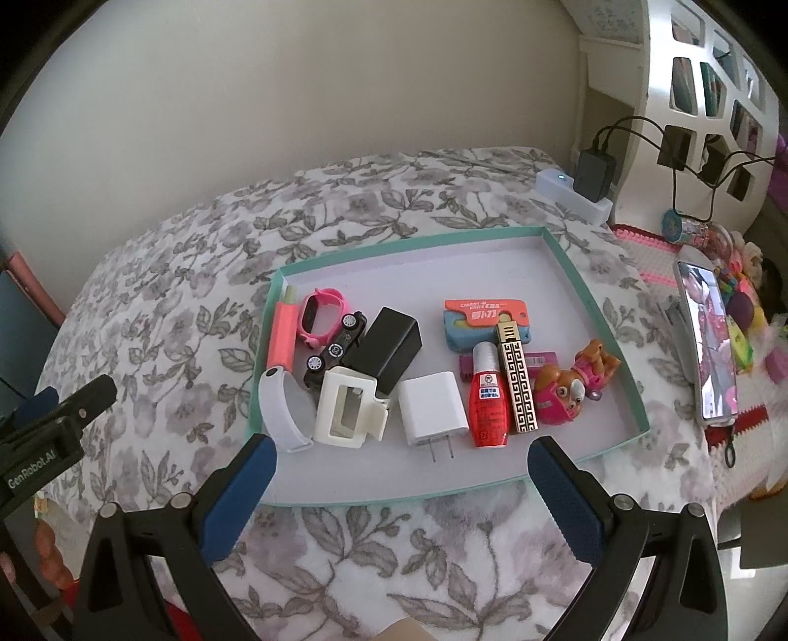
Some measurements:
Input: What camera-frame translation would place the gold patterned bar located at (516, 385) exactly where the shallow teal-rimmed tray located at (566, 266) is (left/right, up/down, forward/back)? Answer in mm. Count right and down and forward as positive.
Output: [+84, -105, +63]
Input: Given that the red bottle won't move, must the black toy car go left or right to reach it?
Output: right
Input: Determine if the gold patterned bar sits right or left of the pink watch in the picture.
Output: right
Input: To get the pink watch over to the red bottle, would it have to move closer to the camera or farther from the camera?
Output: closer
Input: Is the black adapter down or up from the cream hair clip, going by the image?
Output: up
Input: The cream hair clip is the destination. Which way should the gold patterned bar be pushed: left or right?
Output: left
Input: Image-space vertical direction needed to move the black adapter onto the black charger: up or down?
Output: down
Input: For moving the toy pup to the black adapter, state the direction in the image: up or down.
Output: up
